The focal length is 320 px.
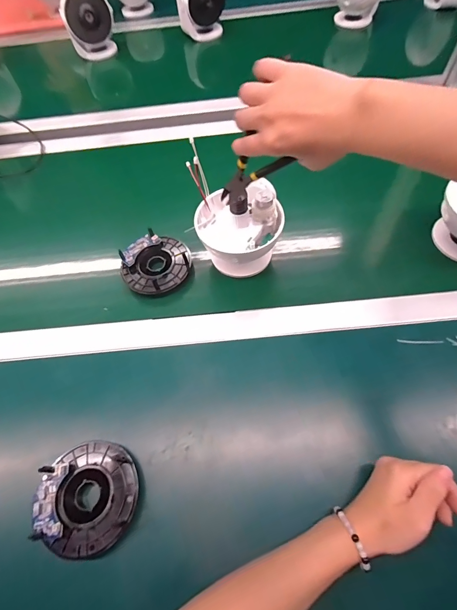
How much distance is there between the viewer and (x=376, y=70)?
117.3 centimetres

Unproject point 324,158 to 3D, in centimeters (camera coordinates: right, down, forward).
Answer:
(8.4, -12.8, 28.1)

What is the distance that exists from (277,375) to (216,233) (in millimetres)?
429

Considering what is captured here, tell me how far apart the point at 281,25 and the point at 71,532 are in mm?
1179

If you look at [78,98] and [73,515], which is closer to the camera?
[73,515]

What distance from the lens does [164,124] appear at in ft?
2.455

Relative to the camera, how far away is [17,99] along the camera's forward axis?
3.208ft

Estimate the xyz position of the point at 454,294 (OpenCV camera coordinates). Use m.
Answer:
(0.303, -0.014, 0.433)

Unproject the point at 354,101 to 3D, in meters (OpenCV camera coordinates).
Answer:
(0.091, -0.146, 0.232)

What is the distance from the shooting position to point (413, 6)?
3.167ft

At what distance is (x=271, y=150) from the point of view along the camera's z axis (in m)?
0.280

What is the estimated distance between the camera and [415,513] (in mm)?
264

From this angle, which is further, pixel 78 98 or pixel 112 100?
pixel 78 98

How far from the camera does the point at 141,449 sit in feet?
2.730

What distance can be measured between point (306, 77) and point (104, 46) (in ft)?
2.835

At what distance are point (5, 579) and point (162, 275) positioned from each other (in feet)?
2.237

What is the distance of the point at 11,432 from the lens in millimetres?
697

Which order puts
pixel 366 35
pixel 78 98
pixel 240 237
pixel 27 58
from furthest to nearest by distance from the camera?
pixel 78 98, pixel 27 58, pixel 366 35, pixel 240 237

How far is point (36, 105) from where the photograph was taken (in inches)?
39.99

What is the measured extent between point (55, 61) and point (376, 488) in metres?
1.321

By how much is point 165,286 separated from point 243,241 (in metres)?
0.129

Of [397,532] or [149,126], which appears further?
[149,126]

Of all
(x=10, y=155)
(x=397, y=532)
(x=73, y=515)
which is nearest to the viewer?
(x=397, y=532)
